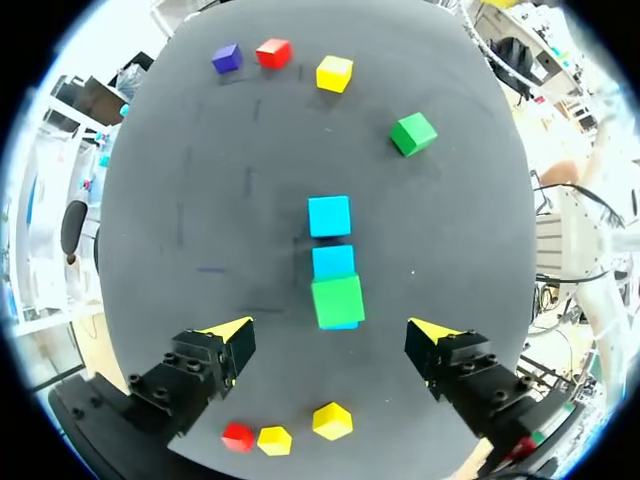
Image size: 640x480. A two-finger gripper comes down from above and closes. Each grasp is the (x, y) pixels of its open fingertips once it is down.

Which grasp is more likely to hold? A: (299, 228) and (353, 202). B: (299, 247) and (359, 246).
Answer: A

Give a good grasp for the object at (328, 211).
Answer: [[298, 220], [358, 219]]

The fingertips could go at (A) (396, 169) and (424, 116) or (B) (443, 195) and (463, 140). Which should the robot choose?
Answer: A

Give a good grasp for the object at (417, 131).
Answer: [[394, 116], [428, 162]]

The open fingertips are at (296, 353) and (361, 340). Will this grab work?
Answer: No

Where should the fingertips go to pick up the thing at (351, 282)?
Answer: [[302, 299], [369, 288]]

